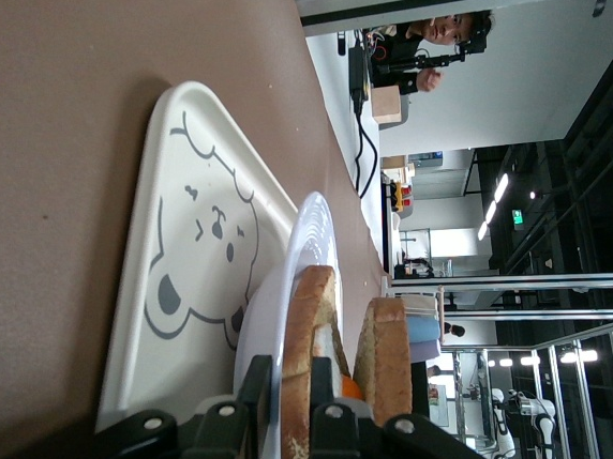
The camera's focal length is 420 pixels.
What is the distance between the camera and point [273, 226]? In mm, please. 308 mm
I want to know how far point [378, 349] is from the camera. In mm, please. 211 mm
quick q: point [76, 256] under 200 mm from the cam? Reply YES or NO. YES
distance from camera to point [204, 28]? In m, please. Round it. 0.22 m
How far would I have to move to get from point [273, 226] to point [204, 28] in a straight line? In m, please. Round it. 0.14 m
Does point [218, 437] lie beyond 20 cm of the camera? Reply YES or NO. NO
